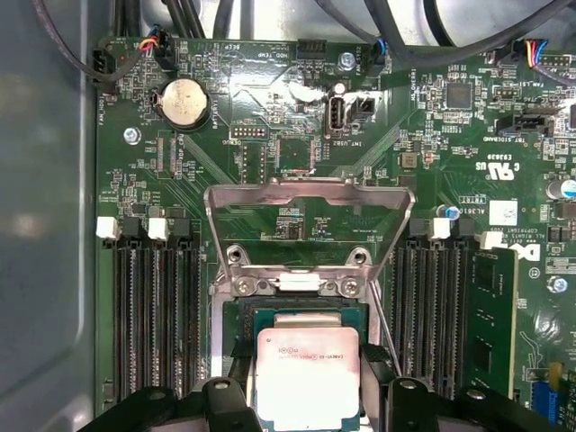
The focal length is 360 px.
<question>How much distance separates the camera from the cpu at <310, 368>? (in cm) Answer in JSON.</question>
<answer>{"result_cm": 15}</answer>
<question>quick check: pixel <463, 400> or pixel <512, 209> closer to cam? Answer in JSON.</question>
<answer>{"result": "pixel <463, 400>"}</answer>
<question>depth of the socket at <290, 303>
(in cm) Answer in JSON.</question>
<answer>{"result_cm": 16}</answer>
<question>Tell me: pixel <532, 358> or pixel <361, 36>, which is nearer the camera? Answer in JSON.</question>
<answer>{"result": "pixel <361, 36>"}</answer>
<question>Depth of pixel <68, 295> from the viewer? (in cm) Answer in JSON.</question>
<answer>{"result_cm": 14}</answer>
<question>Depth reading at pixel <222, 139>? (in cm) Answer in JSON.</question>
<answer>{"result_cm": 16}</answer>
